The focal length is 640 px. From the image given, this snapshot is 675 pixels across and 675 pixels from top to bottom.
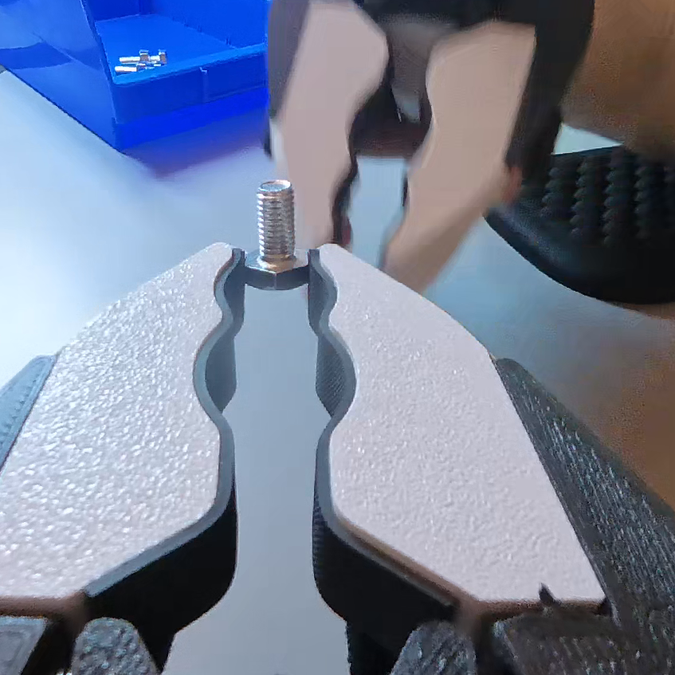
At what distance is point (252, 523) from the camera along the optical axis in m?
0.216

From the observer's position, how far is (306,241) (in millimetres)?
178

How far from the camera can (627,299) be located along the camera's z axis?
0.325 meters

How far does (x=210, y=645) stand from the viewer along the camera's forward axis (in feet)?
0.609

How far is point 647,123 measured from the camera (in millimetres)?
293

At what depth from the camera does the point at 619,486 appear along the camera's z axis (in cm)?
8.1

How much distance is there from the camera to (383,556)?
7.0 centimetres
